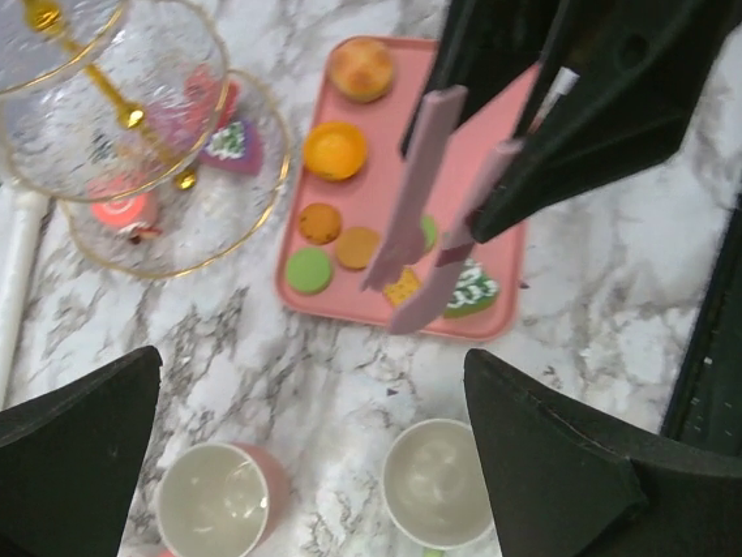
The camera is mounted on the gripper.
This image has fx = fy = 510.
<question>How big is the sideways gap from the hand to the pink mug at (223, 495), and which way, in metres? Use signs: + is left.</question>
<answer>0.087</answer>
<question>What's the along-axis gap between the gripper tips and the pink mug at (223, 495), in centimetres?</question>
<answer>6.6</answer>
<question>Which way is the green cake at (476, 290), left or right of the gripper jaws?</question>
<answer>right</answer>
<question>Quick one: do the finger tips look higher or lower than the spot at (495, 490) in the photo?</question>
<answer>Higher.</answer>
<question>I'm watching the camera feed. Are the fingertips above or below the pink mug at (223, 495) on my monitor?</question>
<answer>Above.</answer>
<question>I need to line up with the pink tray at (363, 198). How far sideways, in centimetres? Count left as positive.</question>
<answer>-3.5</answer>
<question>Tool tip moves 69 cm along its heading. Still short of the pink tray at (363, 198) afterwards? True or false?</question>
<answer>False.</answer>
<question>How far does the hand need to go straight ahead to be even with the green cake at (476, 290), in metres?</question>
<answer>0.194</answer>
